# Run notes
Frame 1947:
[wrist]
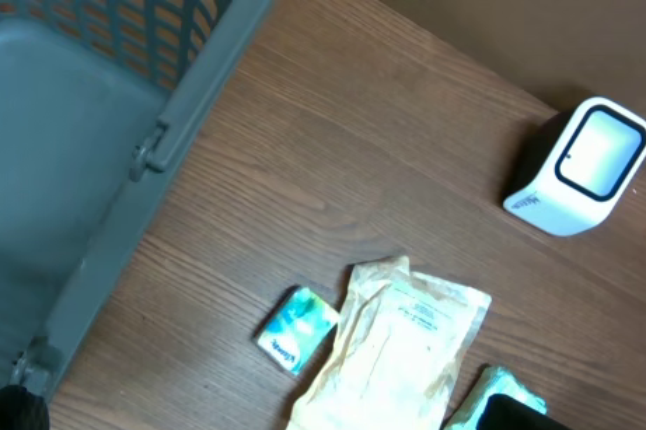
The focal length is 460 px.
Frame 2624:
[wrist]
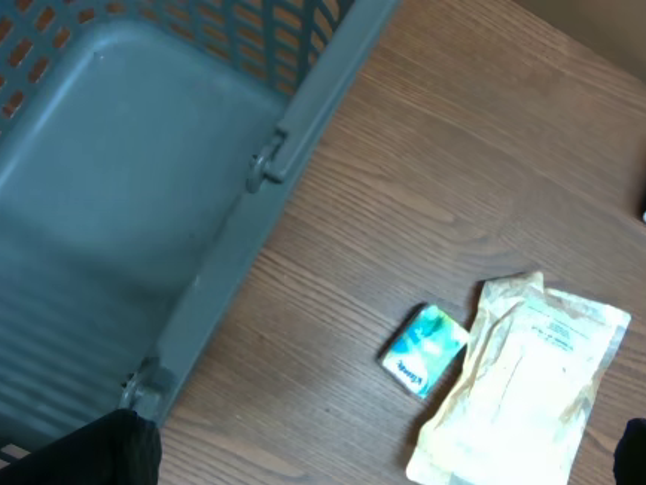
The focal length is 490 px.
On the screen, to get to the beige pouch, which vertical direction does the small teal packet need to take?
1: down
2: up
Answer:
1: down
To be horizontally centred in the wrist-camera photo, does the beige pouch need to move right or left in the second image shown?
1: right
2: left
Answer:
2: left
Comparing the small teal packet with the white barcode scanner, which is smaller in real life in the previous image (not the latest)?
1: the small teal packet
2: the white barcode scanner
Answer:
1: the small teal packet
